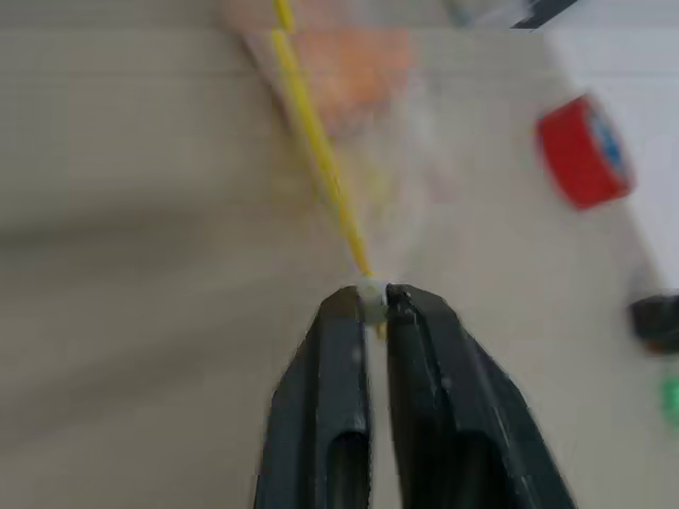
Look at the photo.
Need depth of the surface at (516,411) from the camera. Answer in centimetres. 6.2 centimetres.
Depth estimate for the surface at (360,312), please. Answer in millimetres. 87 millimetres.
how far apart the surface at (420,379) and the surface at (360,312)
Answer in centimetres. 2.4 centimetres.
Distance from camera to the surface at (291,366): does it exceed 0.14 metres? No.
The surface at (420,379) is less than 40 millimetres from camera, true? No.
